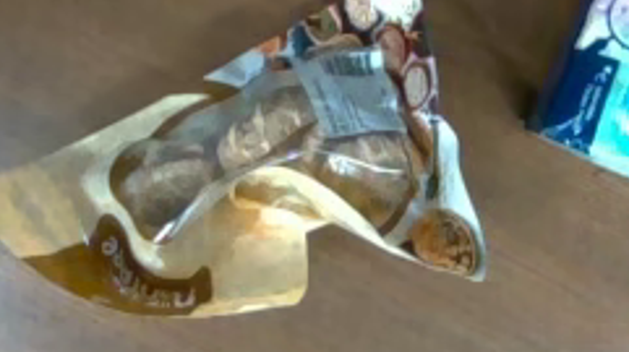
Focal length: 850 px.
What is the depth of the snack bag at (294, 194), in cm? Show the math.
Physical size: about 16.3 cm
Opposite edges: (89, 299), (443, 120)
Size in the image = sqrt((443 - 89)^2 + (299 - 120)^2) = 397 px
Distance = focal length * physical size / size in the image = 850 * 16.3 / 397 = 34.9 cm
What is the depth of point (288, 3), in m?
0.39
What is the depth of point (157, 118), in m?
0.39
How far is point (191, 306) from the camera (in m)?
0.35
